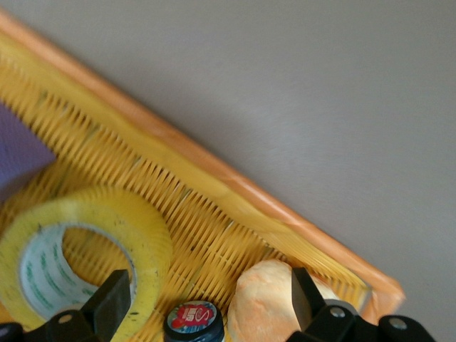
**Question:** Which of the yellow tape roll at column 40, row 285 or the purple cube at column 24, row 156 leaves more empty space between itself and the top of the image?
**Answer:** the yellow tape roll

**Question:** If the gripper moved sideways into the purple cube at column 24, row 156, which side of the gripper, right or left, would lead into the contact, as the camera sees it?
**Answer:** left

